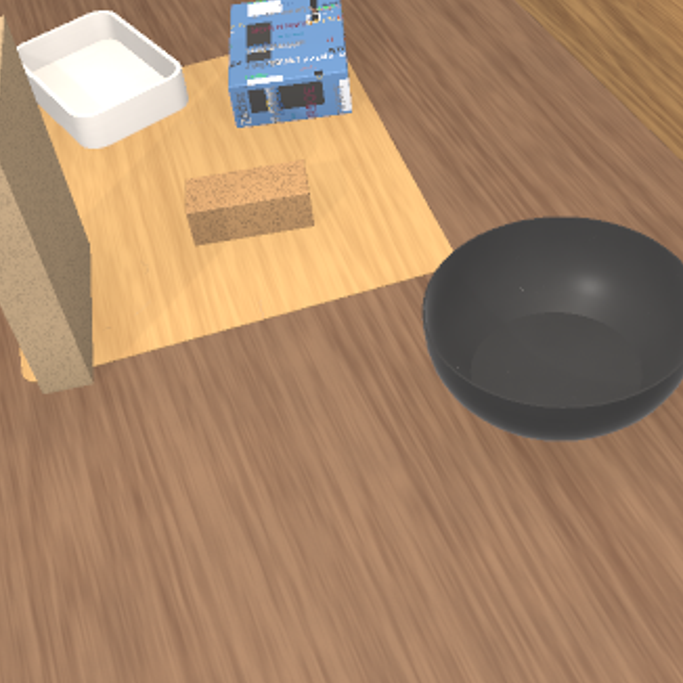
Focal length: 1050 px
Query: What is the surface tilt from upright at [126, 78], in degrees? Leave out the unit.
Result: 90
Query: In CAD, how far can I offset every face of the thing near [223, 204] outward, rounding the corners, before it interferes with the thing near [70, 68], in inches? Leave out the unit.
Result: 4.4
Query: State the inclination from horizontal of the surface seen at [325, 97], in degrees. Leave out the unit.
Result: 90
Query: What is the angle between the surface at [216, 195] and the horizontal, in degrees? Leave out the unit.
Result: 1
